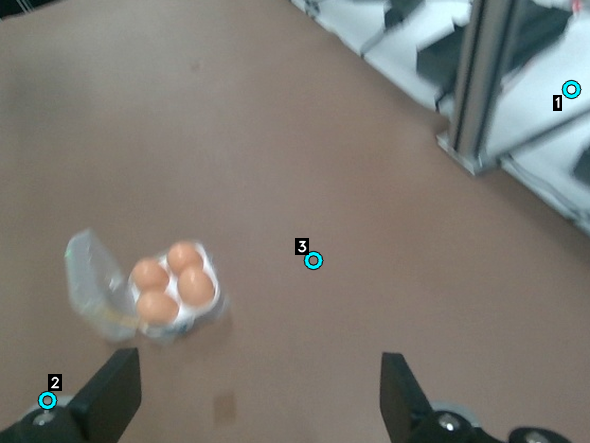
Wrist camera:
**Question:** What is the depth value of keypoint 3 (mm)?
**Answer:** around 522 millimetres

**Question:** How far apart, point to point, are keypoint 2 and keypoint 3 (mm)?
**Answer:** around 343 millimetres

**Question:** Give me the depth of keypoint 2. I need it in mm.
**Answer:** around 458 millimetres

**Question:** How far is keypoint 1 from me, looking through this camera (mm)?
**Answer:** around 638 millimetres

